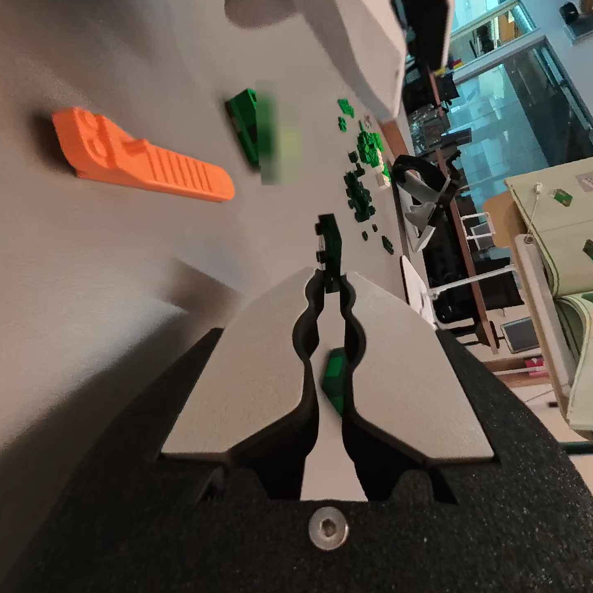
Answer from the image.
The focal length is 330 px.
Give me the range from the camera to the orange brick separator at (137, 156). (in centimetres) around 11.7 centimeters
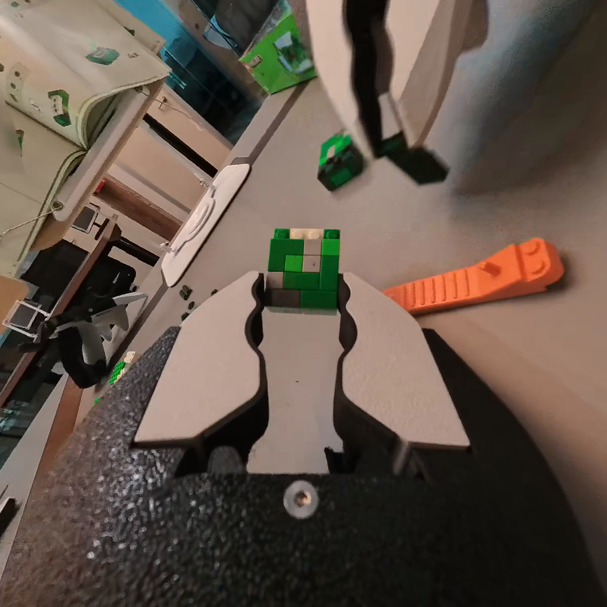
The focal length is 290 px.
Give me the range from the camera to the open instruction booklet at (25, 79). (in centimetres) around 31.3 centimeters
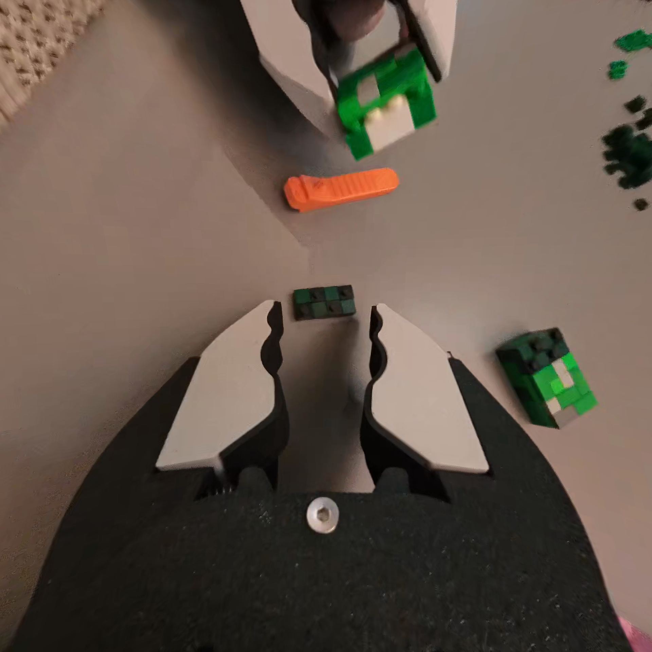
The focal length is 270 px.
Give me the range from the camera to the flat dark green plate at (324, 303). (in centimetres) around 14.8 centimeters
